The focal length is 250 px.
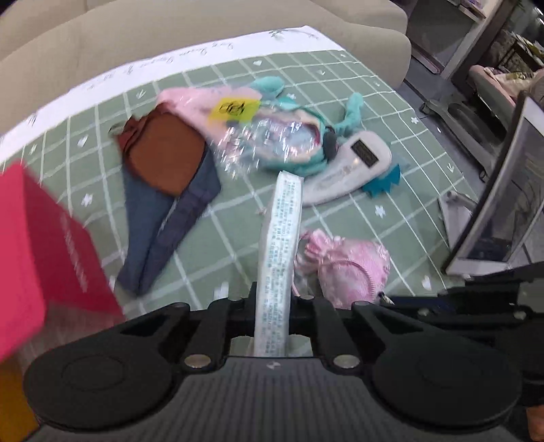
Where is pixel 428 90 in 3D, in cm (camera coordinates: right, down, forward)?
(98.8, -86.7, 121.4)

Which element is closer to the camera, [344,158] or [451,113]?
[344,158]

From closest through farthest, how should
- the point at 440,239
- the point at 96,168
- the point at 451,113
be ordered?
the point at 96,168
the point at 440,239
the point at 451,113

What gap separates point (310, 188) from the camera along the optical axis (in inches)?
10.10

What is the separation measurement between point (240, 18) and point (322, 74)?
280 millimetres

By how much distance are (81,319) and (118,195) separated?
0.491 feet

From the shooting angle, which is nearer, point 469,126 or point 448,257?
point 448,257

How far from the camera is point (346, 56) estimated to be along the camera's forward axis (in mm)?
407

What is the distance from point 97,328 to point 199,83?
32.6cm

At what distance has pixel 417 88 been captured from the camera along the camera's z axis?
3.885 ft

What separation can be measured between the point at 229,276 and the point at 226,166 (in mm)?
115

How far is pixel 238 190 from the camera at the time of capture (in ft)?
0.816

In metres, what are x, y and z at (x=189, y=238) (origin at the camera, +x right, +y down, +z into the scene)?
(-0.076, 0.010, 0.222)

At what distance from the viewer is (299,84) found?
337 millimetres

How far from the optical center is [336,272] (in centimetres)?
18.9

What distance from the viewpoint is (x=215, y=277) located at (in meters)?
0.212

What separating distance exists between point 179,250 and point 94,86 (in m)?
0.329

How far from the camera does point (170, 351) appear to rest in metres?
0.069

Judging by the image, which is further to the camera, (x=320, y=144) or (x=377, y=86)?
(x=377, y=86)

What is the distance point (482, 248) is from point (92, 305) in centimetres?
36.0

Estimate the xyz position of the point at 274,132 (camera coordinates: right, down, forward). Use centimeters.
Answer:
(0.1, -10.2, 26.1)

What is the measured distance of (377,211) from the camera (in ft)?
0.874

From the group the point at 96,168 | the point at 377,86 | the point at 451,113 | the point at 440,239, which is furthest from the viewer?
the point at 451,113
